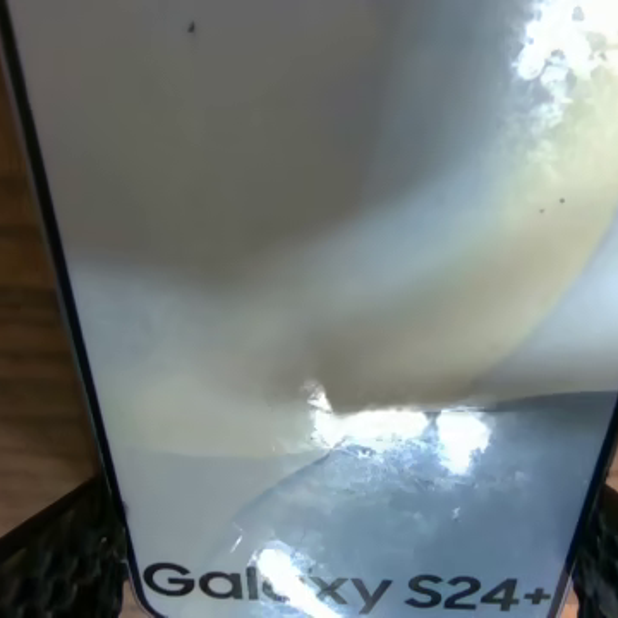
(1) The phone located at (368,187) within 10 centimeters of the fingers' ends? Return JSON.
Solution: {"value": true}
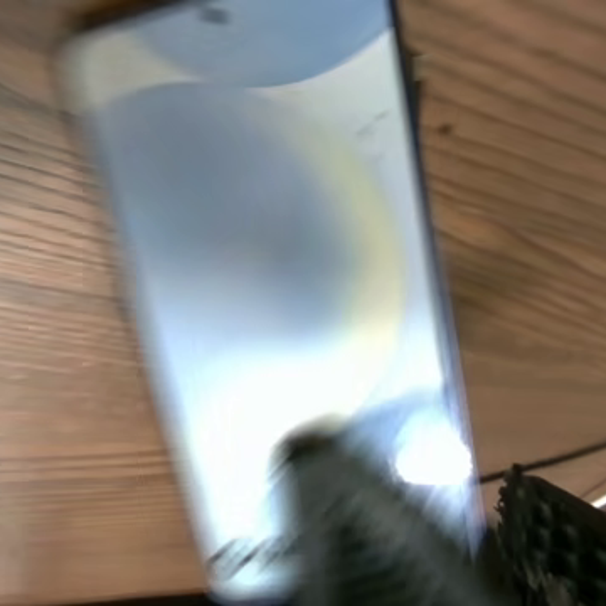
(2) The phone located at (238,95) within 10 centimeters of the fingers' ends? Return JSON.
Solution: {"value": true}
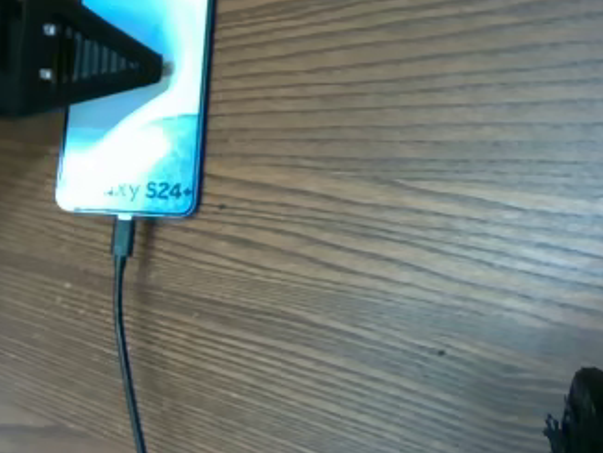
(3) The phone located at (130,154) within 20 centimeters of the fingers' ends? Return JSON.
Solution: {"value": false}
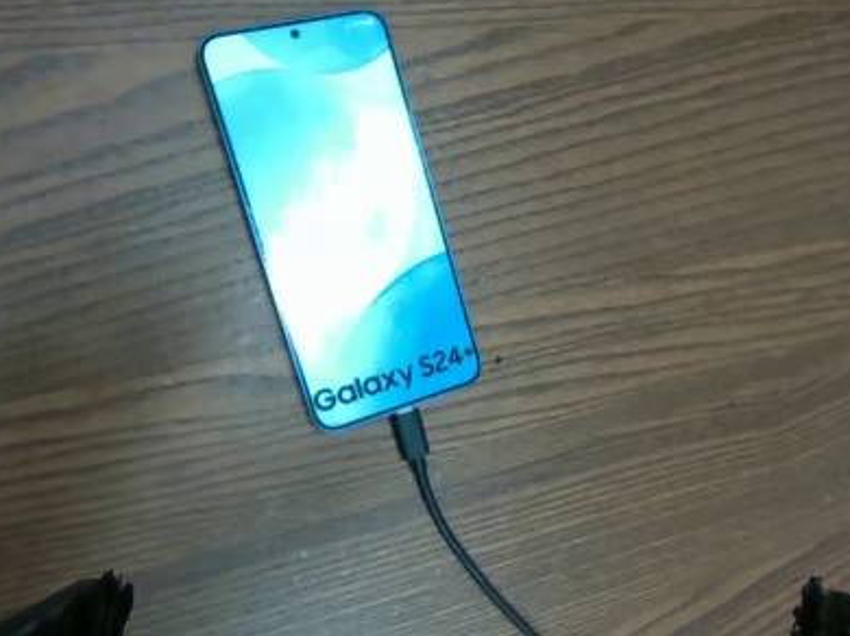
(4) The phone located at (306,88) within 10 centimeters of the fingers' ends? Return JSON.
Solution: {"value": false}
